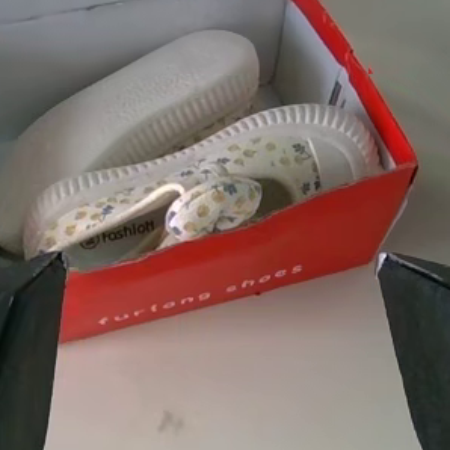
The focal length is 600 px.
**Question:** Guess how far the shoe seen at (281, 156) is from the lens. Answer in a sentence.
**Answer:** From the lens, the shoe seen at (281, 156) is about 9.5 inches away.

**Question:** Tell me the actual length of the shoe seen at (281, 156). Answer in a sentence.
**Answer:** Lengthwise, the shoe seen at (281, 156) comes in at around 6.0 inches.

